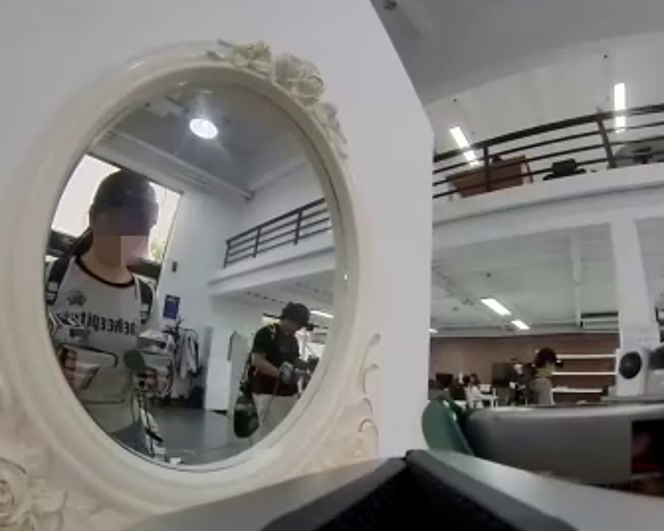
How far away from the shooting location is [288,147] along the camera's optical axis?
53.7 cm

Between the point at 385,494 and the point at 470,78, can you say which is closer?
the point at 385,494

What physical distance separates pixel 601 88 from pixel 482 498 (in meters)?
4.072

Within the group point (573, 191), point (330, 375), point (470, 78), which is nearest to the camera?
point (330, 375)

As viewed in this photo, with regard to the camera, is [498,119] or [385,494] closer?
[385,494]

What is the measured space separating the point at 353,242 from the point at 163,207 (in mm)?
324

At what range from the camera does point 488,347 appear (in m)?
4.240

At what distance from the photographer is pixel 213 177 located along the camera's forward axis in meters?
0.452

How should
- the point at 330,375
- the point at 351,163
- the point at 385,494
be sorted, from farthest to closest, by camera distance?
1. the point at 351,163
2. the point at 330,375
3. the point at 385,494

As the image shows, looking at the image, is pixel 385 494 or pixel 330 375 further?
pixel 330 375

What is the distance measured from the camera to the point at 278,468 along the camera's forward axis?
34.9cm

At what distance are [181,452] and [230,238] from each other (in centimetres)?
30.5

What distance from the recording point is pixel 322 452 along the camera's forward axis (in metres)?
0.407

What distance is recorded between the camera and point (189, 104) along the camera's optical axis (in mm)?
397

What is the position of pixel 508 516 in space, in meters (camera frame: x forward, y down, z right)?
(0.047, 0.059, 0.040)

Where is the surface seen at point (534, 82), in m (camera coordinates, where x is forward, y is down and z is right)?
(2.567, -2.070, 2.029)

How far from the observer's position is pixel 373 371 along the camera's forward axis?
21.43 inches

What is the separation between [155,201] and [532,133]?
12.042 ft

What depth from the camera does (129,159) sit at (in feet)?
1.135

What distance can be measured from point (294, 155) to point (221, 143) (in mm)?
139

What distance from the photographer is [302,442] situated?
15.28 inches

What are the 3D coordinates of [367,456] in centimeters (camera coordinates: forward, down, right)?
(47.1, 34.8, 5.6)

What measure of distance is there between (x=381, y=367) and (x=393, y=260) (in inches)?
9.87
